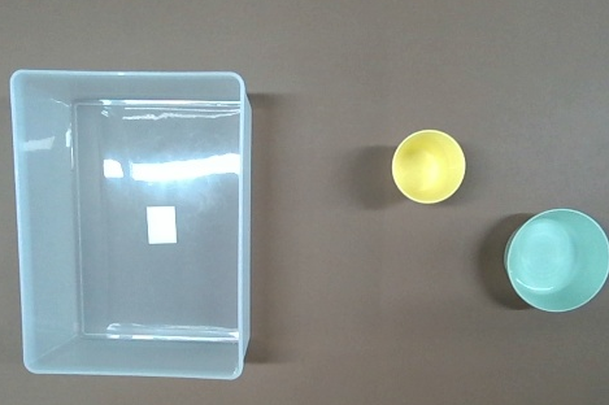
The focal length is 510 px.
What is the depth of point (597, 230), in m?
0.57
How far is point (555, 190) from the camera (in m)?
0.61
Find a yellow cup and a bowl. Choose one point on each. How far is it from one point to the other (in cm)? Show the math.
Yellow cup: at (427, 164), depth ~ 60.7 cm
Bowl: at (557, 257), depth ~ 61.8 cm
Gap in the image plane ~ 19.8 cm
Depth gap = 61.8 - 60.7 = 1.1 cm
Straight-line distance = sqrt(gap in the image plane**2 + depth gap**2) = sqrt(19.8**2 + 1.1**2) = 19.8 cm
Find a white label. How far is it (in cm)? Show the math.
Location: (161, 231)
Opposite edges: (161, 207), (161, 243)
Size in the image = 243 - 207 = 36 px
Real size ~ 4.5 cm
Distance = focal length * real size / size in the image = 510 * 4.5 / 36 = 63.8 cm
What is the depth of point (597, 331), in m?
0.63
